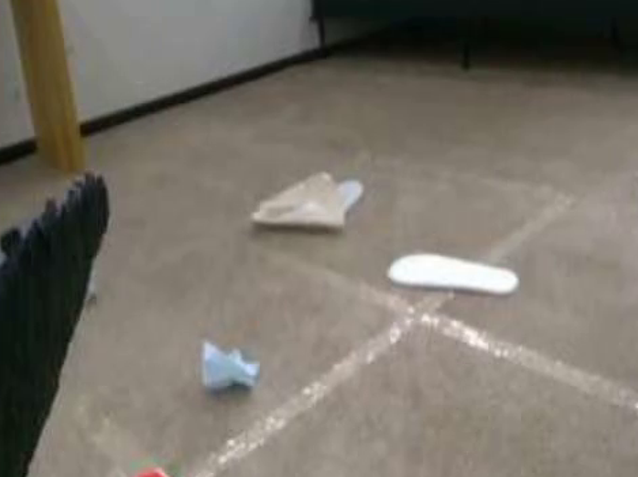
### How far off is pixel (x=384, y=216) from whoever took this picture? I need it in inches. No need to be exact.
around 66 in

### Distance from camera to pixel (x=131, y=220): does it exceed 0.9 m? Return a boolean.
true

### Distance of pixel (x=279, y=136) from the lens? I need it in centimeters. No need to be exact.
around 244 cm

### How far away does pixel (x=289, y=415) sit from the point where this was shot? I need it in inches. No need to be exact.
around 41 in

